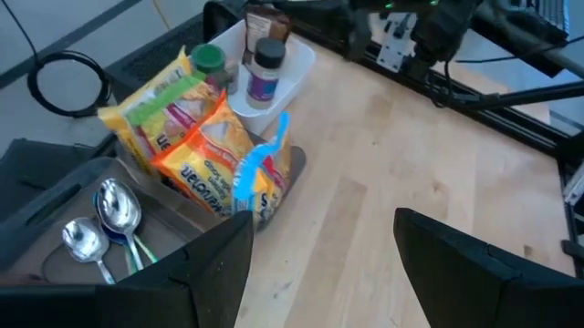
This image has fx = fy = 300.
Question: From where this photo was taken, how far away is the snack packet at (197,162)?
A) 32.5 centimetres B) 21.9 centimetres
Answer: A

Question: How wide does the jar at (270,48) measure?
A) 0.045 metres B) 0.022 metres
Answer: A

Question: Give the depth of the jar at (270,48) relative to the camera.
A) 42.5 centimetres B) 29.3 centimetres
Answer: A

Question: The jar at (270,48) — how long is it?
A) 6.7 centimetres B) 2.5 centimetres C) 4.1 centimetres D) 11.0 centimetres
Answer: D

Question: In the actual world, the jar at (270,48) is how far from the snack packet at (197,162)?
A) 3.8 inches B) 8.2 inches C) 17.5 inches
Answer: B

